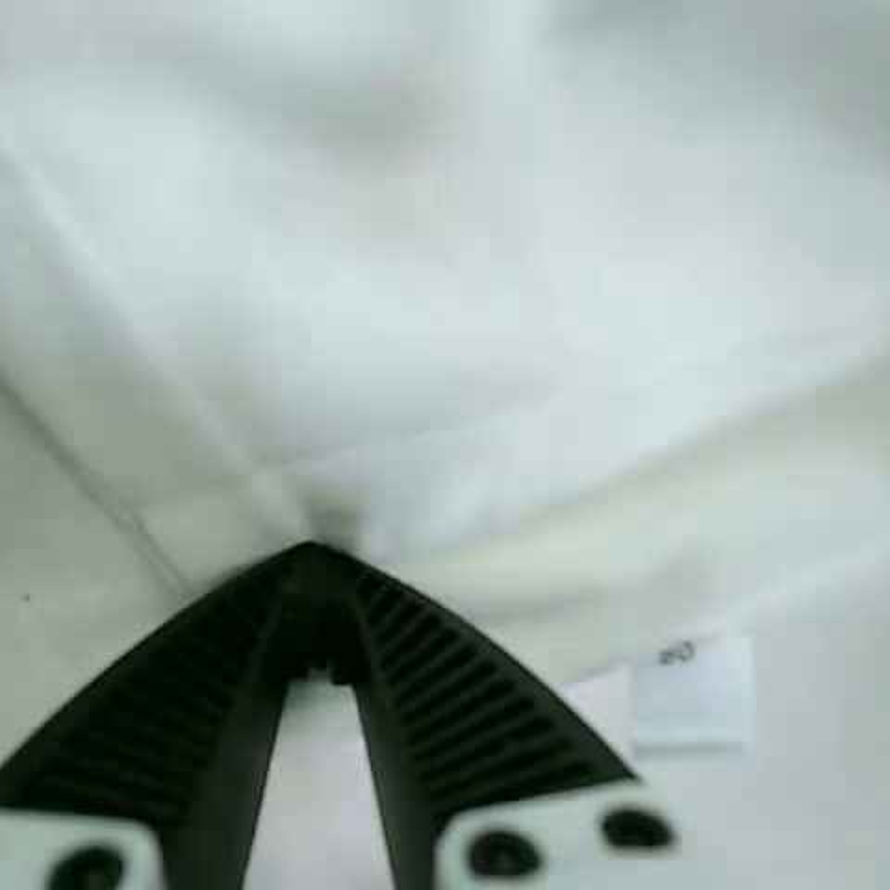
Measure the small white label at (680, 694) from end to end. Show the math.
Physical span ~ 1.8 cm
Edge pixels: (632, 697), (751, 692)
Span in pixels = sqrt((751 - 632)**2 + (697 - 692)**2) = 119 px
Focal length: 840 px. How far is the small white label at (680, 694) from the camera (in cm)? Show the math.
Distance from the camera = focal length * physical span / span in pixels = 840 * 1.8 / 119 = 12.7 cm
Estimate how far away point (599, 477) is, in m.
0.139
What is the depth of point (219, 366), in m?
0.127
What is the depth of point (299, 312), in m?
0.127
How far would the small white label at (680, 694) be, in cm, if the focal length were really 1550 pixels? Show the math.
Distance from the camera = focal length * physical span / span in pixels = 1550 * 1.8 / 119 = 23.4 cm
